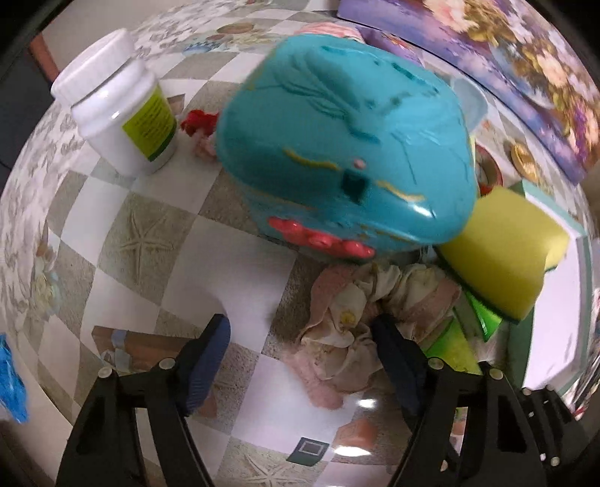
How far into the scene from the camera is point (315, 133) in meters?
0.048

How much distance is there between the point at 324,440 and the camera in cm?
10.8

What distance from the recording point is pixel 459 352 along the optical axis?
0.100m

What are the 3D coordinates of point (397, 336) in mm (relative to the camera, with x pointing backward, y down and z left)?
(-90, 35, -43)

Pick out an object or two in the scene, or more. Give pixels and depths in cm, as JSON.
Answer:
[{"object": "crumpled cloth", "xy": [360, 318], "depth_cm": 10.5}]

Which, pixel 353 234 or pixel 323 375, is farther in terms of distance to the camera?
pixel 323 375

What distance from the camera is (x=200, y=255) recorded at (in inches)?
4.91

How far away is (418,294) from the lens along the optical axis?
0.337 feet

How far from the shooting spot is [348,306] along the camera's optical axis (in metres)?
0.104

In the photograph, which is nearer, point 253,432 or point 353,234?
point 353,234

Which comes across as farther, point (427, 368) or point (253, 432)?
point (253, 432)

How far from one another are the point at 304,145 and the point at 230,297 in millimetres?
96

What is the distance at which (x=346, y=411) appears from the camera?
0.113 m

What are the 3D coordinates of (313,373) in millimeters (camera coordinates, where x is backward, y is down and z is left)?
(-111, 61, -8)

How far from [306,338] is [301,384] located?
0.108 feet

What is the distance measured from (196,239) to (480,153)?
0.241 meters

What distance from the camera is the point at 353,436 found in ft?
0.359

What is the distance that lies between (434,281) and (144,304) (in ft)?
0.545
